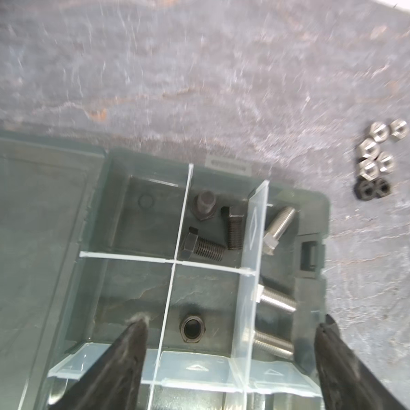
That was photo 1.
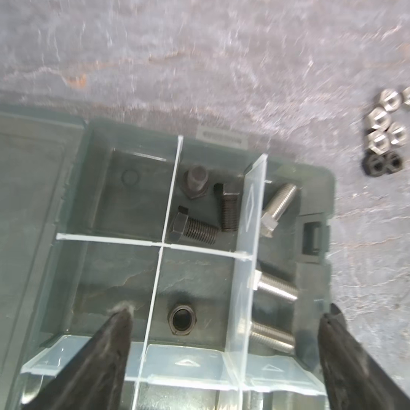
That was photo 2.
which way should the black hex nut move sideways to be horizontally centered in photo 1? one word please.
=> Left.
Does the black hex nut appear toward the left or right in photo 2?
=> Right.
